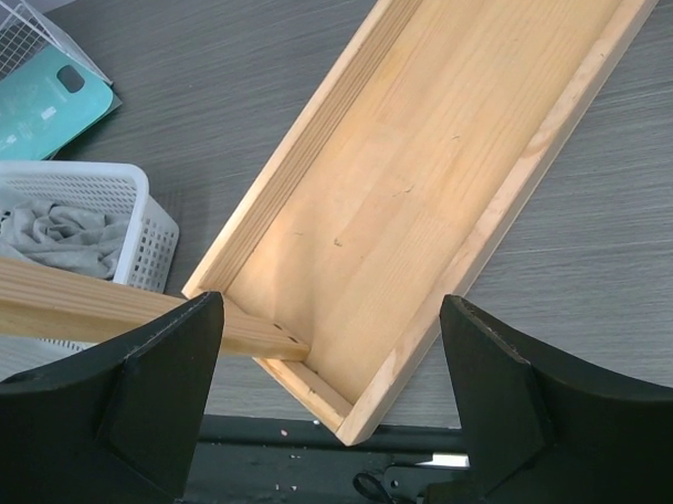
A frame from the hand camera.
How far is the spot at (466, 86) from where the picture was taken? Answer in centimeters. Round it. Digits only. 45
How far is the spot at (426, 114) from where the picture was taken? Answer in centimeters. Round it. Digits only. 46
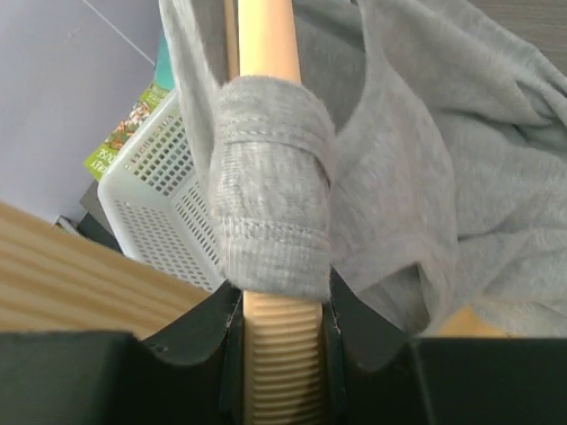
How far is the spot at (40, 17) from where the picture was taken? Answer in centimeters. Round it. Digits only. 72
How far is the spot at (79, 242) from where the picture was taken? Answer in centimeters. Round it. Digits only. 15
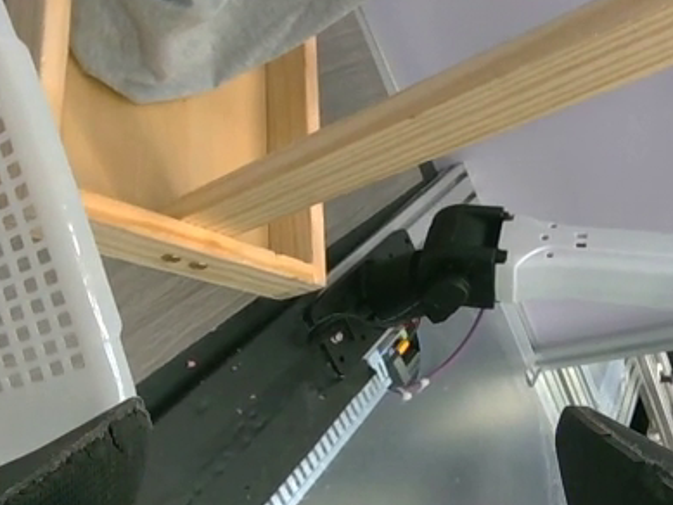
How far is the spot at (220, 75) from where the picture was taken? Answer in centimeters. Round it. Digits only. 53
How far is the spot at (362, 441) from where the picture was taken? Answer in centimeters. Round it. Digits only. 61
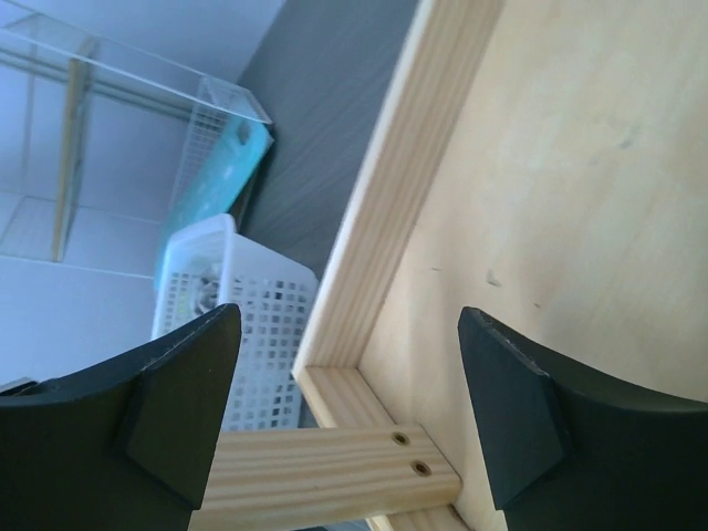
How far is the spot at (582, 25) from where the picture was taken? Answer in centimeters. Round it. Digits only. 22
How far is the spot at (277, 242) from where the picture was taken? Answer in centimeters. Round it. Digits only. 55
